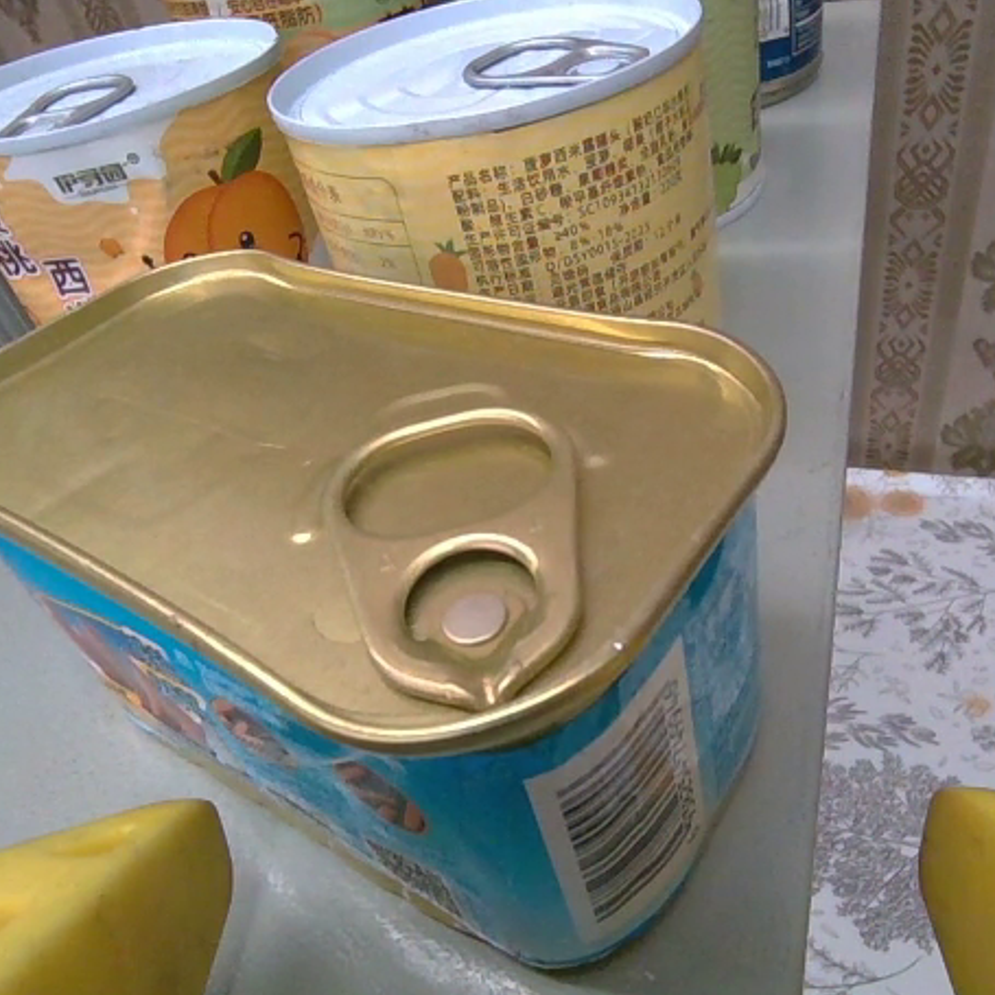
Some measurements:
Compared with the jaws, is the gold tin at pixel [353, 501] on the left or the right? Left.
